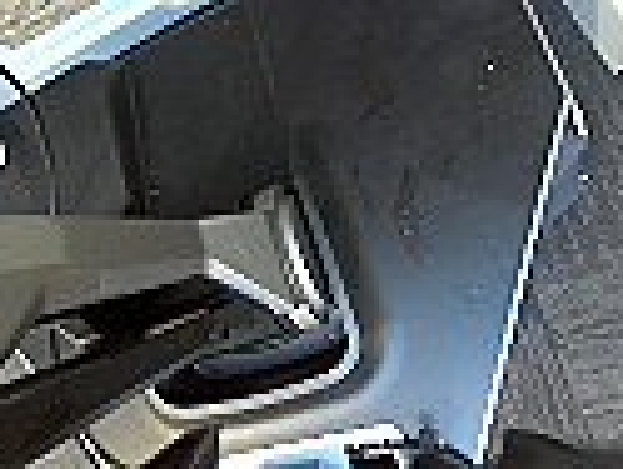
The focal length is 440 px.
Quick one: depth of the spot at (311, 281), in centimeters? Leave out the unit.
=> 33.6
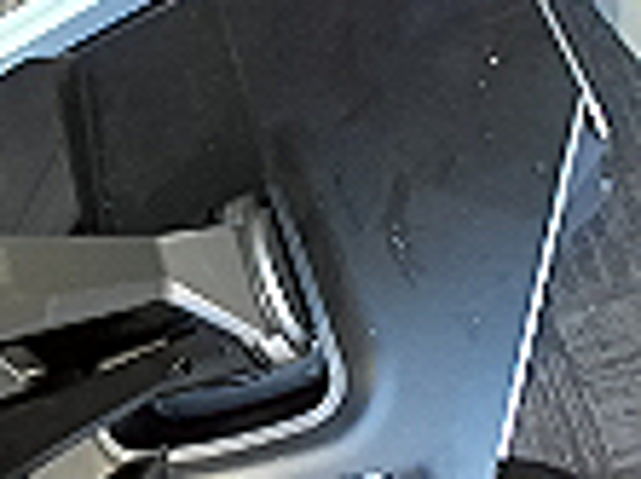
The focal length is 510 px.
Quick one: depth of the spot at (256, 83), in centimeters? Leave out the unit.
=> 43.9
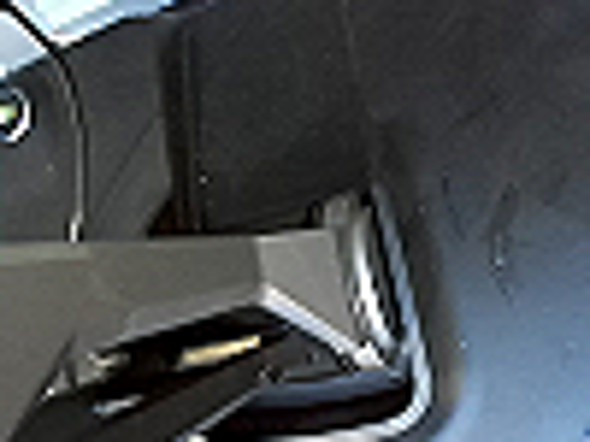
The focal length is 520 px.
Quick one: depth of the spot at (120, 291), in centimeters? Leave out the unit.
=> 16.7
